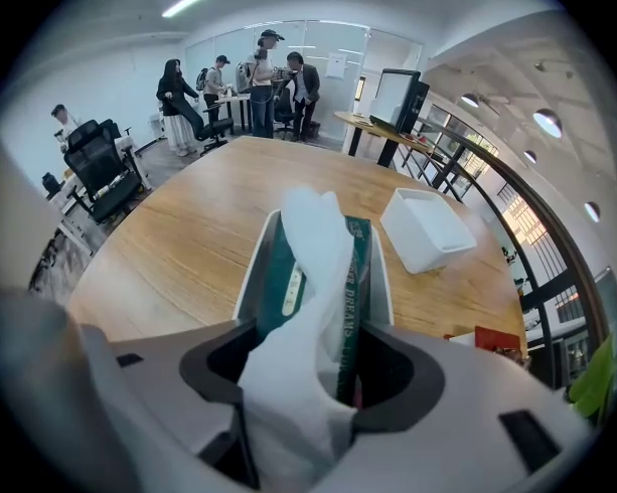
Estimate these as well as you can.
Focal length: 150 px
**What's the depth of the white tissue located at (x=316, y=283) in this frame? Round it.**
9 centimeters

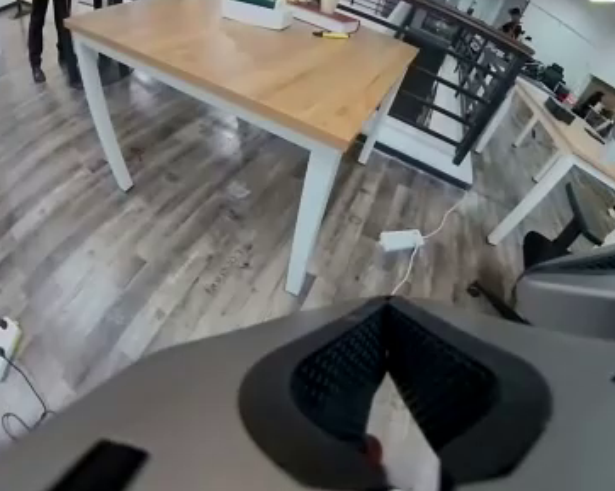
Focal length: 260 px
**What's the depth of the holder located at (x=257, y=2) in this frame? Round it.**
57 centimeters

